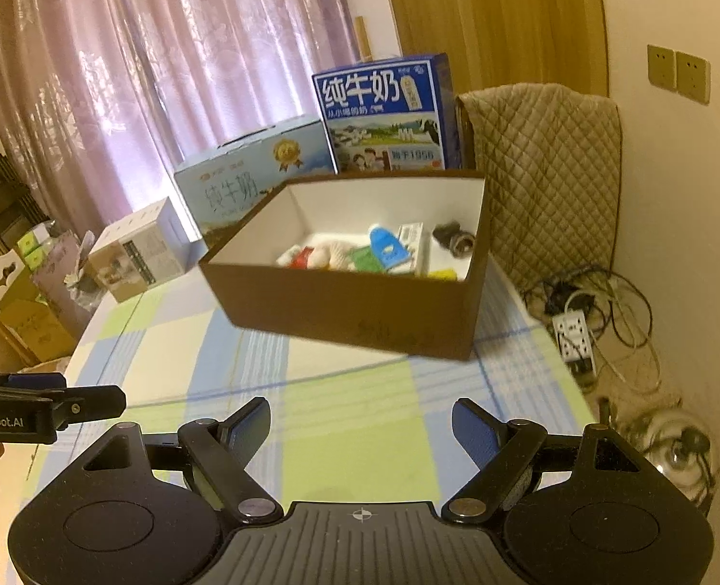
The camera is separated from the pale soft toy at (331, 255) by 50.9 cm.
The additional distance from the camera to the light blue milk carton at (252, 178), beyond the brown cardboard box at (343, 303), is 20.3 cm.
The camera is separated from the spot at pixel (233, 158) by 55.5 cm.
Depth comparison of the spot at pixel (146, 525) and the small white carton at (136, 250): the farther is the small white carton at (136, 250).
